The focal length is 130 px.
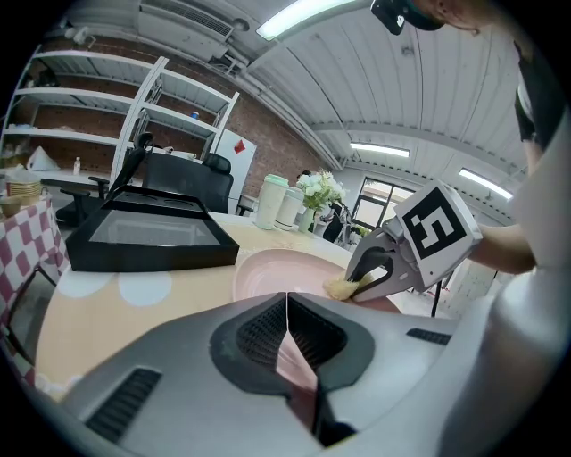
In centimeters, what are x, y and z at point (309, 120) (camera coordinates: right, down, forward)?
(57.7, -247.2, 264.4)

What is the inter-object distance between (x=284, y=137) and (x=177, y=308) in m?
3.27

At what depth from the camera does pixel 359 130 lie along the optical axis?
2056mm

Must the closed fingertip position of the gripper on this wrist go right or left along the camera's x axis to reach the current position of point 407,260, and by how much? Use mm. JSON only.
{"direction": "right", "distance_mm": 138}

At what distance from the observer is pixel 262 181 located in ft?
9.08

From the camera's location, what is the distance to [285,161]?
294.9 cm

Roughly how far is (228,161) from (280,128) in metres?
1.79

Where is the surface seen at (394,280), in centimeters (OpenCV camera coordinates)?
(14.5, 7.1, 14.1)

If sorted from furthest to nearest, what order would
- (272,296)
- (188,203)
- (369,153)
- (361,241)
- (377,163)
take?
(377,163) > (369,153) > (188,203) > (361,241) > (272,296)

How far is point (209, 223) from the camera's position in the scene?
28.5 centimetres

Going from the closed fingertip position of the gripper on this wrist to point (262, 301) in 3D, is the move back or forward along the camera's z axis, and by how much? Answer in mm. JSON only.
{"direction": "back", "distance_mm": 21}

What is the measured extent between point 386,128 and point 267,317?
302.4 cm

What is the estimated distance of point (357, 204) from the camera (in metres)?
3.95

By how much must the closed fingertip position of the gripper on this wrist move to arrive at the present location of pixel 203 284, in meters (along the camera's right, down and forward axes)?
(-0.107, 0.018, 0.035)

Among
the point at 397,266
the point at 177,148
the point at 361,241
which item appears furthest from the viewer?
the point at 177,148

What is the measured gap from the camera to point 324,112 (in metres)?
2.19

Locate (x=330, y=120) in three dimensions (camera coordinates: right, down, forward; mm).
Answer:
(982, -2276, 2346)

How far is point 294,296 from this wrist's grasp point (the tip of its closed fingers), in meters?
0.01

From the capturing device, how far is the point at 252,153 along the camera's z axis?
1.75m

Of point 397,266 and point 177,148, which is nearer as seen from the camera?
point 397,266

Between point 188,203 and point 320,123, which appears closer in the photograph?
point 188,203

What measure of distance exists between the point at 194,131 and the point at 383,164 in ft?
14.52

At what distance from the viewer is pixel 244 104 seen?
182.4 cm

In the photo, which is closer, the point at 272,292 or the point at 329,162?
the point at 272,292

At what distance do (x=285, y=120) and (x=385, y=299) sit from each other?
10.370ft

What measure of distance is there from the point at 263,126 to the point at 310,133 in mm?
1016

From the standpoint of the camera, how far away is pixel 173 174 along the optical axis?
0.82 metres
